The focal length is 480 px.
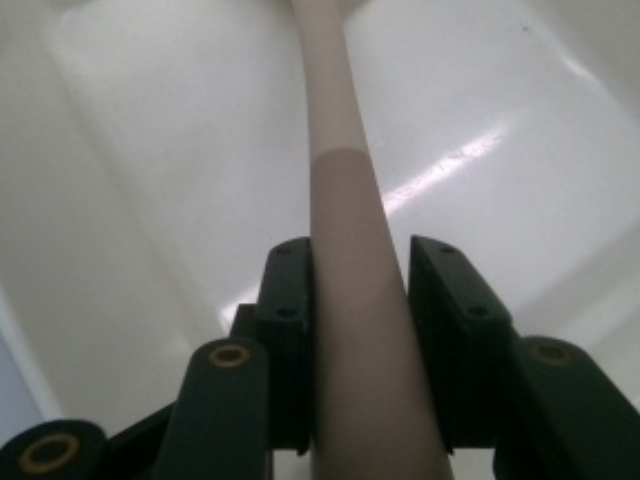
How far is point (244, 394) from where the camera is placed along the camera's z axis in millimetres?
63

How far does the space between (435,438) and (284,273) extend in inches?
1.54

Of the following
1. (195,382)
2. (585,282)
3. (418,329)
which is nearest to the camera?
(195,382)

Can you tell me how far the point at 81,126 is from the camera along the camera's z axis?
186 mm

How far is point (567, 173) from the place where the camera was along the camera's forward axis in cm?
18.4

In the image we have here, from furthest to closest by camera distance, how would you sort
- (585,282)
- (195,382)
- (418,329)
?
(585,282) → (418,329) → (195,382)

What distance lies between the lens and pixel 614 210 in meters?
0.18

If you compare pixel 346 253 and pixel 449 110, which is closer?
pixel 346 253

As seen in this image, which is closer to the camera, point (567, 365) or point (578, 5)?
point (567, 365)

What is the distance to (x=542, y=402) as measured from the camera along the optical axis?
61 mm

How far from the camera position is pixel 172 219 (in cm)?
17.9

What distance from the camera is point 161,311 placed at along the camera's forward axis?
16.5 centimetres

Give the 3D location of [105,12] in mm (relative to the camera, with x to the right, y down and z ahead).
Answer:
(-92, -97, 205)

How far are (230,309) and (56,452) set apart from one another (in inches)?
4.35

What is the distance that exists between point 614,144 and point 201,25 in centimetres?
17.2

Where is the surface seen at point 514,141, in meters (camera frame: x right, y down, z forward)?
(0.075, -0.038, 0.188)

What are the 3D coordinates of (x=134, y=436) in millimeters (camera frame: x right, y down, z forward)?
(-26, 27, 66)

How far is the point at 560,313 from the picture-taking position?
169 millimetres

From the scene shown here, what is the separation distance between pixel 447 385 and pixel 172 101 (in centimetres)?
16.0

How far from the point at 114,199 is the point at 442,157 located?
124mm

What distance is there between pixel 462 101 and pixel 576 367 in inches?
5.73

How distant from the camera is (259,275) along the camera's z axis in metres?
0.17

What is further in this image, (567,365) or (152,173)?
(152,173)
